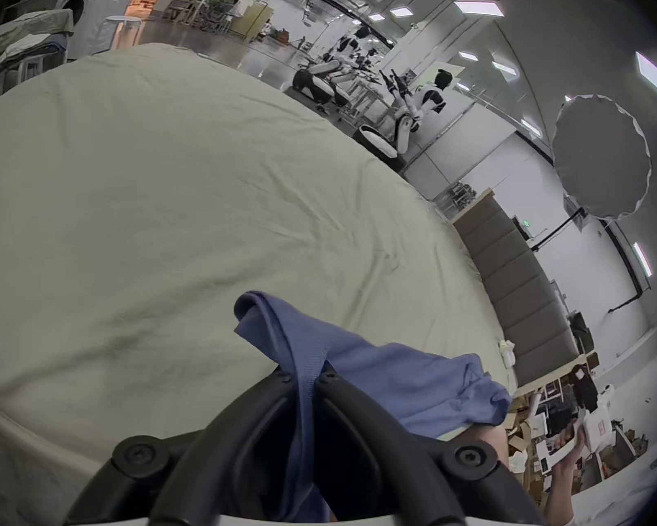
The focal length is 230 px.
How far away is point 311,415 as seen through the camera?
83mm

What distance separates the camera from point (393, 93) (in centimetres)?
228.0

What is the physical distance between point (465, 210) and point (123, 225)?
1.72 metres

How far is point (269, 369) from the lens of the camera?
0.663ft

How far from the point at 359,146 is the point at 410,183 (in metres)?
2.80

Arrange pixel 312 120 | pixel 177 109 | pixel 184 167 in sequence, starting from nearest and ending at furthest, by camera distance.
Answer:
pixel 184 167 → pixel 177 109 → pixel 312 120

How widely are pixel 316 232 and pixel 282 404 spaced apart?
311mm

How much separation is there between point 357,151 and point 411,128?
216.6 centimetres

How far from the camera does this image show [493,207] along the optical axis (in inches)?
48.43

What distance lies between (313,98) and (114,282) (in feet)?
13.27

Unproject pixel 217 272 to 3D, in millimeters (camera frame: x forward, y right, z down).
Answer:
(221, -113, 10)

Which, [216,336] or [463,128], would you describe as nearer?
[216,336]

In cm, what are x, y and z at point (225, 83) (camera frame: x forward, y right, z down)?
(52.4, -30.2, -55.4)

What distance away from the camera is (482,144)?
93.32 inches

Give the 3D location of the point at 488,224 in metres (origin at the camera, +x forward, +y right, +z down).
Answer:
(1.233, 1.006, -0.238)

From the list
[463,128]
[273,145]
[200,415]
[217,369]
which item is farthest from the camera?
[463,128]

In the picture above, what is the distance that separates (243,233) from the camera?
27.1 centimetres

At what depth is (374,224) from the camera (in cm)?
54.1

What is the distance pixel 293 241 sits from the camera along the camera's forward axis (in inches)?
12.68

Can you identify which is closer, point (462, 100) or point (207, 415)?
point (207, 415)

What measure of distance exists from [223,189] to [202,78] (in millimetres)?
522

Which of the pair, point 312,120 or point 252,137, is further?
point 312,120

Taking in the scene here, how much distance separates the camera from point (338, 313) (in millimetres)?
302
